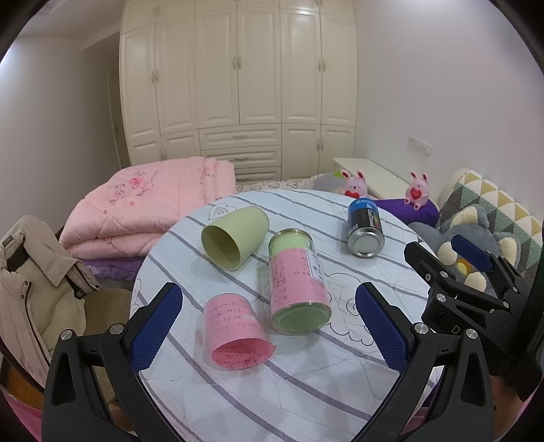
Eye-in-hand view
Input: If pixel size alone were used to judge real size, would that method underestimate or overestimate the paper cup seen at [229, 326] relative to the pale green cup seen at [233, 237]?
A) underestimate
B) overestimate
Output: B)
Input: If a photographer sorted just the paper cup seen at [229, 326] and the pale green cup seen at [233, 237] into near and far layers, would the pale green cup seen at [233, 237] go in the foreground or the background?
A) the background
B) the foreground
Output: A)
